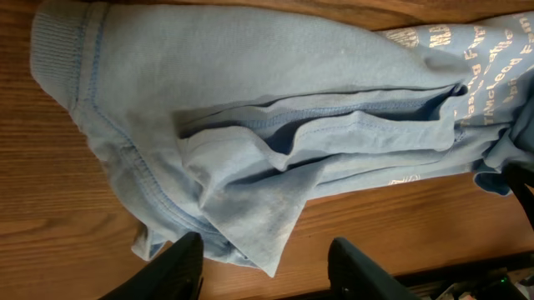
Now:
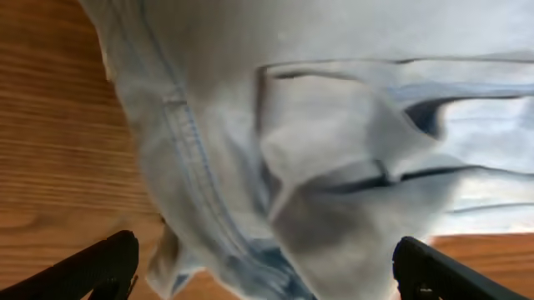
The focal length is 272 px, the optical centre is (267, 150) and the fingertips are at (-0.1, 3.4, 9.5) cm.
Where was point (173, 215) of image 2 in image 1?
[140, 213]
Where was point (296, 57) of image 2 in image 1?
[198, 115]
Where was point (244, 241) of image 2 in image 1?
[193, 218]
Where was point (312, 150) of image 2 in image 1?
[219, 164]
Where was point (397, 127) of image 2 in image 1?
[263, 148]
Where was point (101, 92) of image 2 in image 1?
[77, 139]
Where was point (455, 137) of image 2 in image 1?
[318, 140]
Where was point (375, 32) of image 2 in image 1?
[247, 86]
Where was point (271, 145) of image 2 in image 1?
[190, 167]
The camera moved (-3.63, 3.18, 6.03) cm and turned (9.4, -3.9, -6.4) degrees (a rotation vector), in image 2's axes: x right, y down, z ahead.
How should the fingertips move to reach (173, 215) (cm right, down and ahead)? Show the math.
Same point in image 1: (140, 213)
Lens distortion: small
Corrected for the turn = (140, 213) rotated by (-9.4, 3.9, 6.4) degrees = (148, 245)
Parallax in y = 245 - 215 = 30 px
Pixels from centre = 245 - 150 = 95 px
Depth = (focal length · move down - pixels from centre · move ahead) / parallax = (272 · 3.18 - 95 · 6.03) / 30 = (864.96 - 572.85) / 30 = 292.11 / 30 = 9.7 cm
Right of the camera = (x - centre x) · depth / focal length = (173 - 267) · 9.7 / 272 = -3.4 cm
Down from the camera = (y - centre y) · depth / focal length = (215 - 150) · 9.7 / 272 = 2.3 cm
Offset = (right, down, depth) - fingertips = (-3.4, 2.3, 9.7) - (-0.1, 3.4, 9.5) = (-3.3, -1.1, 0.2) cm
Between the fingers? maybe
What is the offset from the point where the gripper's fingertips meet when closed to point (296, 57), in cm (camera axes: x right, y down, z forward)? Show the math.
Same point in image 1: (198, 115)
Lens distortion: small
Corrected for the turn = (198, 115) rotated by (-9.4, 3.9, 6.4) degrees = (220, 154)
Parallax in y = 154 - 57 = 97 px
Pixels from centre = 154 - 150 = 4 px
Depth = (focal length · move down - pixels from centre · move ahead) / parallax = (272 · 3.18 - 4 · 6.03) / 97 = (864.96 - 24.12) / 97 = 840.84 / 97 = 8.7 cm
Right of the camera = (x - centre x) · depth / focal length = (296 - 267) · 8.7 / 272 = 0.9 cm
Down from the camera = (y - centre y) · depth / focal length = (57 - 150) · 8.7 / 272 = -3.0 cm
Offset = (right, down, depth) - fingertips = (0.9, -3.0, 8.7) - (-0.1, 3.4, 9.5) = (1.0, -6.4, -0.8) cm
Between the fingers? no
